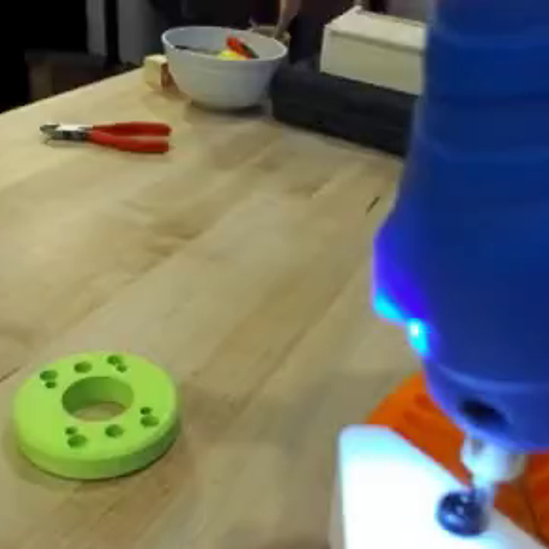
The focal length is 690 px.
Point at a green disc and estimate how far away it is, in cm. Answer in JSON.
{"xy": [88, 447], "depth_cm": 35.2}
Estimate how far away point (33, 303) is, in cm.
48.1
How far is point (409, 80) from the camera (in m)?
0.787
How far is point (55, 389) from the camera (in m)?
0.384
